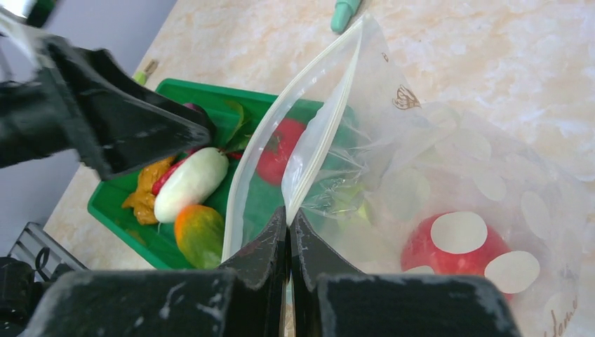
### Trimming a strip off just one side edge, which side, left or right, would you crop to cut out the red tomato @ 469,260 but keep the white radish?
Right

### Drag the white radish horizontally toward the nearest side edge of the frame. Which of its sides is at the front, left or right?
Left

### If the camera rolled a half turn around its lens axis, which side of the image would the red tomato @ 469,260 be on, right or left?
Left

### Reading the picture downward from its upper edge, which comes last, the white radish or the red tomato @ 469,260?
The red tomato

